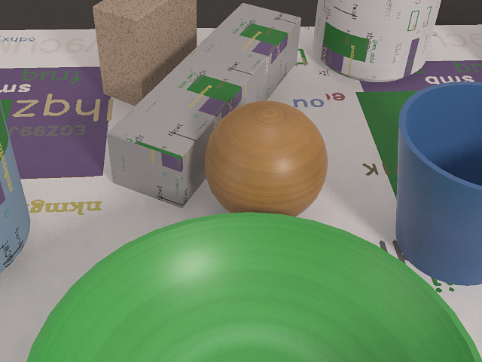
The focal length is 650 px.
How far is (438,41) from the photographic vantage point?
20.60 inches

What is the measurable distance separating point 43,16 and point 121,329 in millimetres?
2337

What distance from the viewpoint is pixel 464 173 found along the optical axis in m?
0.366

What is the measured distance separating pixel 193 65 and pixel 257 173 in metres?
0.121

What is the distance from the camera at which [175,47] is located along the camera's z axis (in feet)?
1.469

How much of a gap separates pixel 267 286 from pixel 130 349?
2.79 inches

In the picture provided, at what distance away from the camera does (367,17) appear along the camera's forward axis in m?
0.438

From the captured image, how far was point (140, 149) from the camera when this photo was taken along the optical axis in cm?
35.6

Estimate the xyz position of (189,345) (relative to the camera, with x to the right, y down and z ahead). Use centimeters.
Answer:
(-2.4, 7.6, 29.9)

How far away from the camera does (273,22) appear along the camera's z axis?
45.9 centimetres

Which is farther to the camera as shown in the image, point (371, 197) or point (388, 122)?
point (388, 122)

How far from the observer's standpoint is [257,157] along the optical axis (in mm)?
320

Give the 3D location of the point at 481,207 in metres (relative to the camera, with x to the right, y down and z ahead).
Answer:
(0.106, 0.012, 0.286)

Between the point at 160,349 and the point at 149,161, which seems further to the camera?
the point at 149,161

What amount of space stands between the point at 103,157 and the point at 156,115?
0.173 ft

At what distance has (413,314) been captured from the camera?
0.285 metres

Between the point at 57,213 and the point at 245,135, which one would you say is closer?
the point at 245,135
